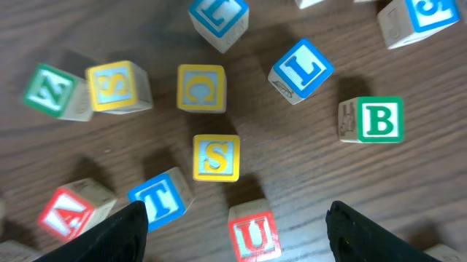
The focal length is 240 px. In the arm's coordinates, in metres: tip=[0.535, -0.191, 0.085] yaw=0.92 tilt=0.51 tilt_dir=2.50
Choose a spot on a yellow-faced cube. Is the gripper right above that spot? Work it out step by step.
Yellow-faced cube: pixel (216, 153)
Going straight down, the gripper lands at: (234, 180)
Offset right in the picture ≈ -0.011 m
Offset up in the picture ≈ 0.022 m
Picture right, in the arm's axes = (cos(yaw), sin(yaw)) = (cos(0.92), sin(0.92)) = (0.606, 0.796)
Picture up, in the arm's axes = (-sin(yaw), cos(yaw)) = (-0.796, 0.606)
Move = offset right × picture right + offset up × picture up = -0.011 × (0.606, 0.796) + 0.022 × (-0.796, 0.606) = (-0.024, 0.005) m
Target = tip + move = (0.535, -0.191) + (-0.024, 0.005) = (0.511, -0.186) m
Distance to move = √((-0.024)² + 0.005²) = 0.025 m
Lined up (within 0.02 m)? 0.025 ≥ 0.02, so no
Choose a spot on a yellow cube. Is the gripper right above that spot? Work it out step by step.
Yellow cube: pixel (119, 80)
Going straight down, the gripper lands at: (234, 180)
Offset right in the picture ≈ -0.077 m
Offset up in the picture ≈ 0.070 m
Picture right, in the arm's axes = (cos(yaw), sin(yaw)) = (cos(0.92), sin(0.92)) = (0.606, 0.796)
Picture up, in the arm's axes = (-sin(yaw), cos(yaw)) = (-0.796, 0.606)
Move = offset right × picture right + offset up × picture up = -0.077 × (0.606, 0.796) + 0.070 × (-0.796, 0.606) = (-0.102, -0.019) m
Target = tip + move = (0.535, -0.191) + (-0.102, -0.019) = (0.433, -0.210) m
Distance to move = √((-0.102)² + (-0.019)²) = 0.104 m
Lined up (within 0.02 m)? 0.104 ≥ 0.02, so no
